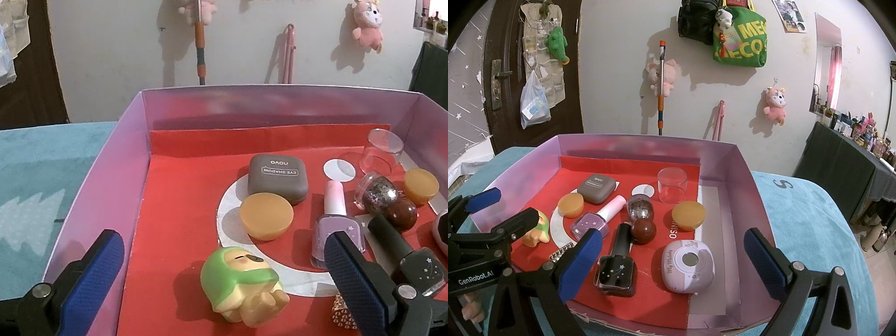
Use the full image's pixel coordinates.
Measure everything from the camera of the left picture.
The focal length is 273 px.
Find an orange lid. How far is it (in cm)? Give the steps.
Pixel: (266, 215)
Opposite edges: (239, 217), (293, 217)
Span in pixels = 293 - 239 = 54 px
Real span ≈ 3.7 cm
Depth = focal length × real span / span in pixels = 273 × 3.7 / 54 = 18.7 cm
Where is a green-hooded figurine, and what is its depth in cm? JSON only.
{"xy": [241, 283], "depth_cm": 11.8}
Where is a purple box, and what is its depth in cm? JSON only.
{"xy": [100, 186], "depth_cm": 14.7}
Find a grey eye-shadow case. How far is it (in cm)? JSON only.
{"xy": [278, 177], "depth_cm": 21.0}
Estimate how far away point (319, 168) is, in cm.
24.7
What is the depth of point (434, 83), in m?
1.020
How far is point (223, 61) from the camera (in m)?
1.129
